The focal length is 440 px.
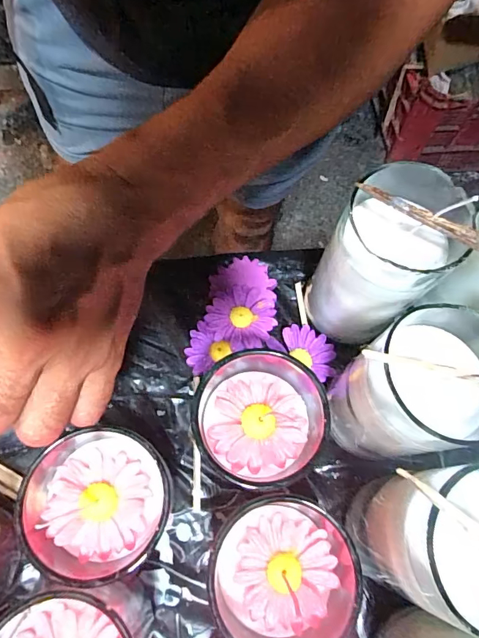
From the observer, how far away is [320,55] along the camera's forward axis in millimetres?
241

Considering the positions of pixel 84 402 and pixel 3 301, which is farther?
pixel 84 402

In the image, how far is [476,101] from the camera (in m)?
1.071

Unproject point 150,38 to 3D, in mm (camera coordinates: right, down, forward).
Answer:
(-79, -248, 391)

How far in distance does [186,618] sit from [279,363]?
0.556 feet

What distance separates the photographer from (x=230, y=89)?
0.761ft

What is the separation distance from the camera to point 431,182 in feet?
0.792

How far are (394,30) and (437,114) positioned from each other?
1.021m

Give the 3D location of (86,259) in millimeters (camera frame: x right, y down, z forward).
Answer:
(-70, -27, 203)

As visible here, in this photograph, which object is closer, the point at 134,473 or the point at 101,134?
the point at 134,473

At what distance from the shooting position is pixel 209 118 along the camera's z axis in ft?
0.744

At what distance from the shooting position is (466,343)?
0.238m

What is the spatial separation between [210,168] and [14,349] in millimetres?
131

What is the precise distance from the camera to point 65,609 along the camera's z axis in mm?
215

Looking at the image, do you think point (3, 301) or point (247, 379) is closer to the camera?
point (3, 301)

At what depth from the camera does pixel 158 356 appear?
33.2 cm

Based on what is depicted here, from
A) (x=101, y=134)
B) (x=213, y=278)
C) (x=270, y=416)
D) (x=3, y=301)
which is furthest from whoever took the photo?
(x=101, y=134)

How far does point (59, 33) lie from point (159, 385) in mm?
370

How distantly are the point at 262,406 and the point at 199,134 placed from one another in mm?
149

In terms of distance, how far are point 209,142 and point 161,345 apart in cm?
16.0

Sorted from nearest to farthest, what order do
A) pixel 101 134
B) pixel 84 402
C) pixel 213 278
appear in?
pixel 84 402
pixel 213 278
pixel 101 134

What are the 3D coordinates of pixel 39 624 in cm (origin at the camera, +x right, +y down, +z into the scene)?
(-9.5, 14.4, 21.0)

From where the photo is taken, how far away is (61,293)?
192 millimetres
